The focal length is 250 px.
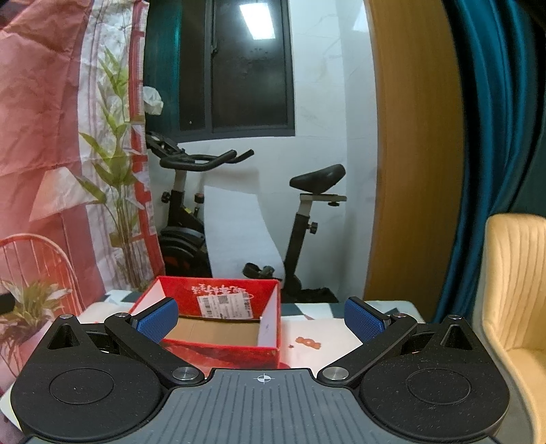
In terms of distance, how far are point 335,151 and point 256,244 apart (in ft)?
2.100

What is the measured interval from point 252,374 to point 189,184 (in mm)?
1272

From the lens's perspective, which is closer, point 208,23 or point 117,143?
point 117,143

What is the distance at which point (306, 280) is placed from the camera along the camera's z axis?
1.514 metres

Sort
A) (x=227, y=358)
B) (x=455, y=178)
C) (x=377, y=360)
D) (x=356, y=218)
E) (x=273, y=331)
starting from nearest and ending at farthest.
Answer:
(x=377, y=360) → (x=227, y=358) → (x=273, y=331) → (x=455, y=178) → (x=356, y=218)

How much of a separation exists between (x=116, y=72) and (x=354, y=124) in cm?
101.9

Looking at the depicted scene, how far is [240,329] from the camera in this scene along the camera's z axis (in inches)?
23.88

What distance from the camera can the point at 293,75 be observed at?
1.149 meters

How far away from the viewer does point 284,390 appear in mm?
50

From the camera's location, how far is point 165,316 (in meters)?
0.110

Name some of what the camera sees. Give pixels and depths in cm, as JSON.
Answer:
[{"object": "exercise bike", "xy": [191, 219], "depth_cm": 117.0}, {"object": "counter", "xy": [328, 328], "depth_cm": 60.2}]

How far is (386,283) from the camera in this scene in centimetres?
80.9

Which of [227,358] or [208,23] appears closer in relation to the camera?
[227,358]

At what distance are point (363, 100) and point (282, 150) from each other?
1.757 feet

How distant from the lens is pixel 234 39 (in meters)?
1.226

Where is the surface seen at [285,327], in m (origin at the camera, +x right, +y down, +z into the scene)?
(0.059, 0.223, 0.619)

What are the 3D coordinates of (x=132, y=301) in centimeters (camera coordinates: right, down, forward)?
(-41.2, 19.6, 72.5)

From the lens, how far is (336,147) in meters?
1.240
